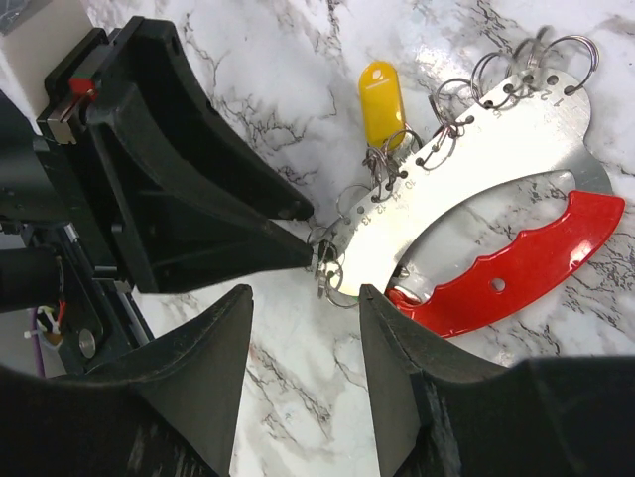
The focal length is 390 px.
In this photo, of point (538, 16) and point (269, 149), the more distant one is point (269, 149).
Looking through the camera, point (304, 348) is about 25cm away.
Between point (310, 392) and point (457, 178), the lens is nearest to point (457, 178).
